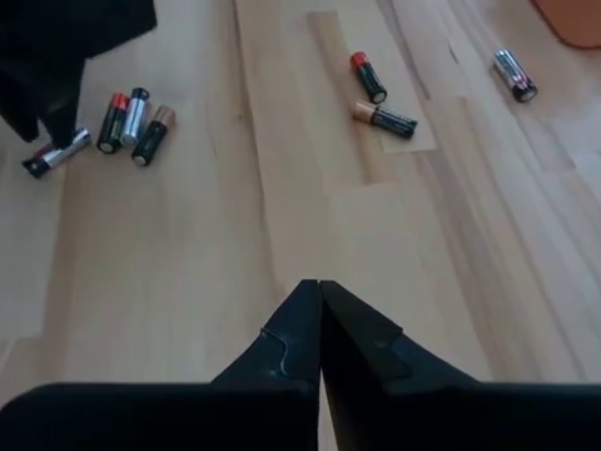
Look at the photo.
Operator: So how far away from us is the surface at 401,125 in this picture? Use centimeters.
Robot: 30.7 cm
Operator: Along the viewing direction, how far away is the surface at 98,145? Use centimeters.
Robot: 28.5 cm
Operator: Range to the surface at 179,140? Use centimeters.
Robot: 30.1 cm
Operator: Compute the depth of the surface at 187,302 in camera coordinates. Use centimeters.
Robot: 23.9 cm
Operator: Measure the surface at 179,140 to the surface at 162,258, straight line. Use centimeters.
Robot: 9.7 cm
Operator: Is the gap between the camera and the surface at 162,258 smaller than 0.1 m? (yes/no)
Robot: no
